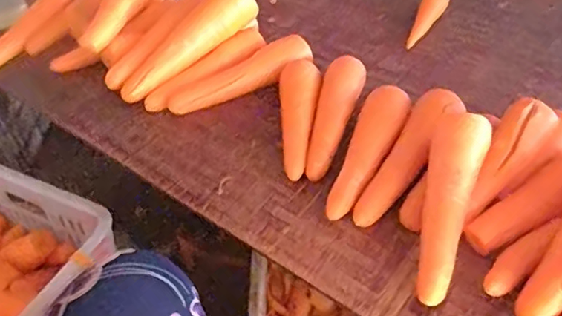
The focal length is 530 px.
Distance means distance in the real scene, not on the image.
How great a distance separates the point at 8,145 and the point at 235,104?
61.2 cm

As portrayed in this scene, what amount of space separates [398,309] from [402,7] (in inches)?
21.35

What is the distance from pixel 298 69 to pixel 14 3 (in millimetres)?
478

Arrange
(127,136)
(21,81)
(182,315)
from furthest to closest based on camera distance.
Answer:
1. (21,81)
2. (127,136)
3. (182,315)

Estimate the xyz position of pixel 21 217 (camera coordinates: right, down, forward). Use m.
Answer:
(-0.362, 0.083, 0.753)

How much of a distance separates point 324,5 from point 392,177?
16.36 inches

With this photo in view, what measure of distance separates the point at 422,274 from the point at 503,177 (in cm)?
14.1

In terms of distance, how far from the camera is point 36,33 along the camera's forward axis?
77.6cm

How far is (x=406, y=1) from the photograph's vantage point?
2.865ft

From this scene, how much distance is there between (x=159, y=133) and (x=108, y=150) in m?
0.06

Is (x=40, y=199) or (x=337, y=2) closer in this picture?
(x=40, y=199)

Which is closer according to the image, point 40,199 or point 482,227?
point 482,227

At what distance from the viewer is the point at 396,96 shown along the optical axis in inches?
24.58

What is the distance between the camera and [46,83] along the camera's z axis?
3.326ft

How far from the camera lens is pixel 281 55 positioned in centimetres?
69.1

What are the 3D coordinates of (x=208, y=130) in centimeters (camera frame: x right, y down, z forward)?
(-8.8, -3.4, 65.0)

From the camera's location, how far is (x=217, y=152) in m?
0.62

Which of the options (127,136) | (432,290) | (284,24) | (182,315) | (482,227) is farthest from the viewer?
(284,24)

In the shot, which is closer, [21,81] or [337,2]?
[337,2]

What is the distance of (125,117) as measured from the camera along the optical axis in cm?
67.5

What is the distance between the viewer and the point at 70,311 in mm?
373

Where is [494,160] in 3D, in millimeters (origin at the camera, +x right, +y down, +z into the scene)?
(217, 3, 539)

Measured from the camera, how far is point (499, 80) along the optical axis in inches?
28.08
